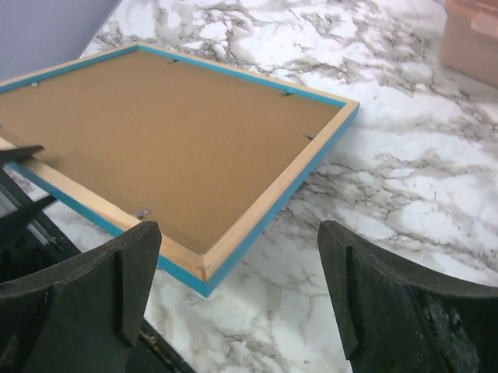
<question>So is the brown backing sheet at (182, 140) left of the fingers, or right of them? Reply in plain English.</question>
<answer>I'd say left.</answer>
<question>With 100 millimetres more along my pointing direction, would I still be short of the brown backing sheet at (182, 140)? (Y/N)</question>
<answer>Y.</answer>
